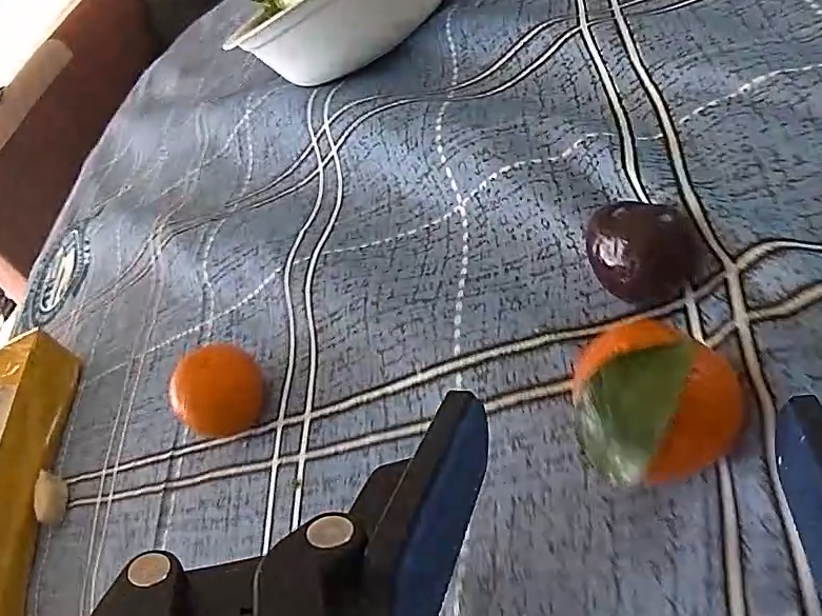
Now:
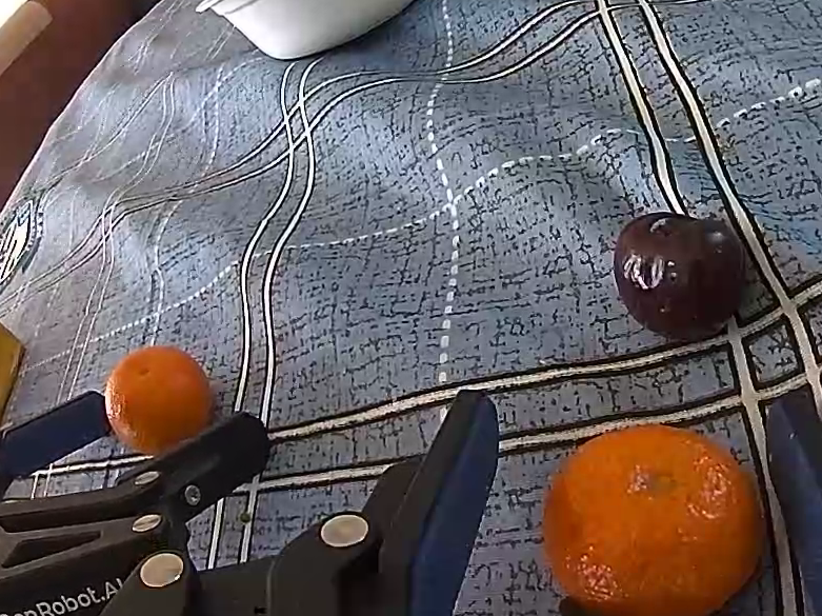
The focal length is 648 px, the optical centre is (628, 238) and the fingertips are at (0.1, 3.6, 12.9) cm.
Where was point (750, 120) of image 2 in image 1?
[706, 116]
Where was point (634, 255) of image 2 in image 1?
[600, 238]
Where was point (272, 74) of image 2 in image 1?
[297, 100]
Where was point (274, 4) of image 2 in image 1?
[294, 39]
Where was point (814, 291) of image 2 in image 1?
[749, 257]
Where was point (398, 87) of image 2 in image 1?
[410, 107]
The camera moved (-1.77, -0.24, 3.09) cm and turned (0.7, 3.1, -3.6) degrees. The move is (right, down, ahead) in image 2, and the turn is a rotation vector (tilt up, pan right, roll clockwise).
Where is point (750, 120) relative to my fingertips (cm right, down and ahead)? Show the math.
In image 1: (706, 116)
Lens distortion: small
Without the rotation = (706, 116) rotated by (-0.7, -3.1, 3.6) degrees = (678, 129)
Parallax in x = 678 − 750 = -72 px
Pixels from centre = 678 − 628 = 50 px
Depth = (focal length × move right − pixels from centre × move ahead) ÷ parallax = (648 × (-1.77) − 50 × 3.09) ÷ (-72) = (-1146.96 − 154.5) ÷ (-72) = -1301.46 ÷ (-72) = 18.1 cm
Right of the camera = (x − centre x) × depth ÷ focal length = (750 − 628) × 18.1 ÷ 648 = 3.4 cm
Down from the camera = (y − centre y) × depth ÷ focal length = (120 − 238) × 18.1 ÷ 648 = -3.3 cm
From the fingertips = (right, down, depth) − fingertips = (3.4, -3.3, 18.1) − (0.1, 3.6, 12.9) = (3.3, -6.9, 5.2) cm
Would the fingertips close on that exact spot? no
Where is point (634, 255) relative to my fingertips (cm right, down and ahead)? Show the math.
In image 1: (600, 238)
Lens distortion: small
Without the rotation = (600, 238) rotated by (-0.7, -3.1, 3.6) degrees = (565, 243)
Parallax in x = 565 − 634 = -69 px
Pixels from centre = 565 − 628 = -63 px
Depth = (focal length × move right − pixels from centre × move ahead) ÷ parallax = (648 × (-1.77) − (-63) × 3.09) ÷ (-69) = (-1146.96 − (-194.67)) ÷ (-69) = -952.29 ÷ (-69) = 13.8 cm
Right of the camera = (x − centre x) × depth ÷ focal length = (634 − 628) × 13.8 ÷ 648 = 0.1 cm
Down from the camera = (y − centre y) × depth ÷ focal length = (255 − 238) × 13.8 ÷ 648 = 0.4 cm
From the fingertips = (right, down, depth) − fingertips = (0.1, 0.4, 13.8) − (0.1, 3.6, 12.9) = (0.0, -3.2, 0.9) cm
Would the fingertips close on that exact spot? no
